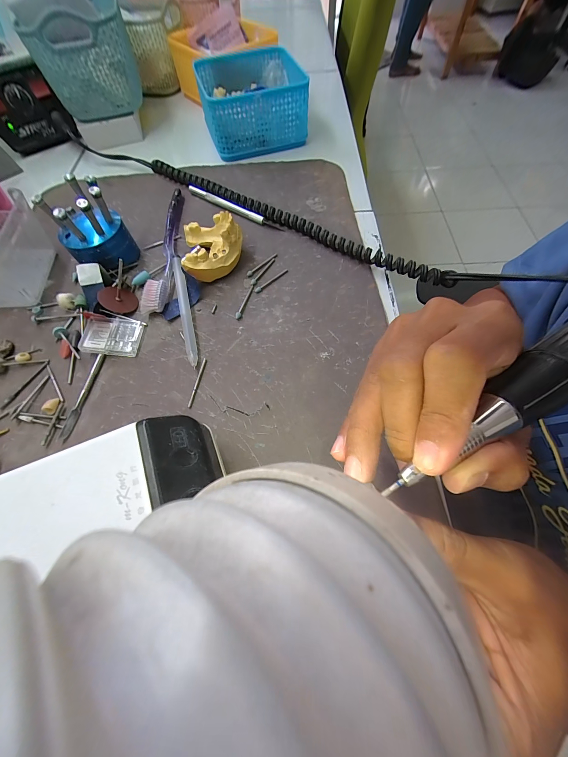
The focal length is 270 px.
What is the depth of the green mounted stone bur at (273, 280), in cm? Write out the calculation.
Edges: (255, 292), (288, 270)
Physical size across the line of sight ≈ 3.9 cm
Size in pixels = √((288 - 255)² + (292 - 270)²) = 40 px
Distance = focal length · physical size / size in pixels = 270 · 3.9 / 40 = 26.3 cm
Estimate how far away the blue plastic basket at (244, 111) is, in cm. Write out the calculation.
Edges: (201, 107), (309, 84)
Physical size across the line of sight ≈ 15.2 cm
Size in pixels = √((309 - 201)² + (107 - 84)²) = 110 px
Distance = focal length · physical size / size in pixels = 270 · 15.2 / 110 = 37.3 cm
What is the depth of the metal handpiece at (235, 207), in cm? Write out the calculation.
Edges: (188, 188), (272, 224)
Physical size across the line of sight ≈ 10.6 cm
Size in pixels = √((272 - 188)² + (224 - 188)²) = 91 px
Distance = focal length · physical size / size in pixels = 270 · 10.6 / 91 = 31.5 cm
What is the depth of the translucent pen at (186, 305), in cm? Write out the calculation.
Edges: (175, 255), (195, 369)
Physical size across the line of sight ≈ 10.6 cm
Size in pixels = √((195 - 175)² + (369 - 255)²) = 116 px
Distance = focal length · physical size / size in pixels = 270 · 10.6 / 116 = 24.7 cm
